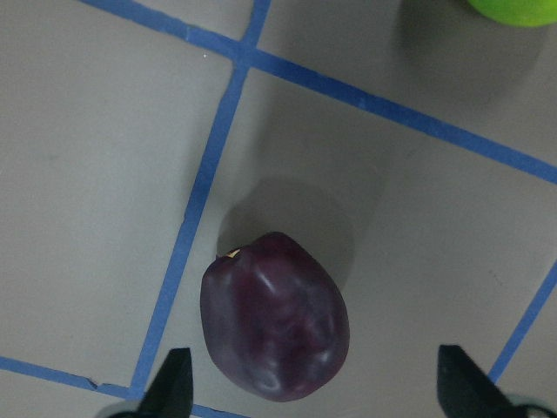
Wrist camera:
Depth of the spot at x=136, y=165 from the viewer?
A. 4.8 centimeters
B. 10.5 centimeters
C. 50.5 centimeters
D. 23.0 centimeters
D. 23.0 centimeters
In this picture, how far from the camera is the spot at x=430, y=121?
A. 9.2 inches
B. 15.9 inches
A. 9.2 inches
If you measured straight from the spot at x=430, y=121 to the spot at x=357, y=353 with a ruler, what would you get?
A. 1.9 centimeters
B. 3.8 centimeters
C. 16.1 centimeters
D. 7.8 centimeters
C. 16.1 centimeters
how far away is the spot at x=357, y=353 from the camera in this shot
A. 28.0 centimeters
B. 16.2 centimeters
A. 28.0 centimeters
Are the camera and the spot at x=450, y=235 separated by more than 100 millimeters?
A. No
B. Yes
B. Yes
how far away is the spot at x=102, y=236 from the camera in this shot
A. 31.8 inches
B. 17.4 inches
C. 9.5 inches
C. 9.5 inches
